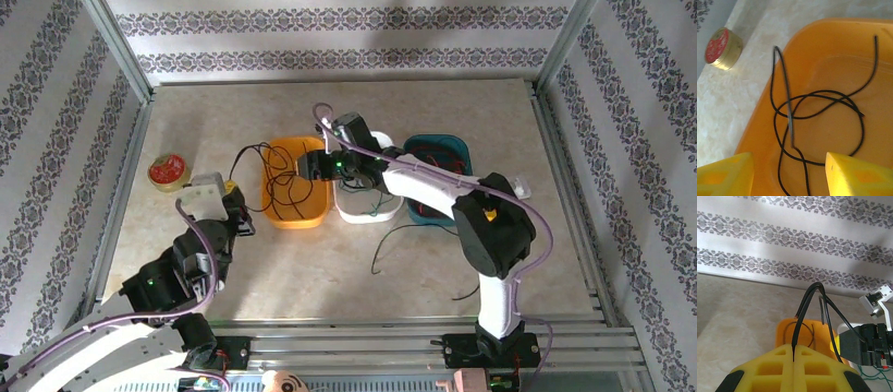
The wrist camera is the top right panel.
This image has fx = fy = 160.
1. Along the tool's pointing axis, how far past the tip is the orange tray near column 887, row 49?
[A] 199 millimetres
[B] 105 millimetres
[B] 105 millimetres
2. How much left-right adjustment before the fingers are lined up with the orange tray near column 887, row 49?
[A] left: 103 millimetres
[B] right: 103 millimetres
[B] right: 103 millimetres
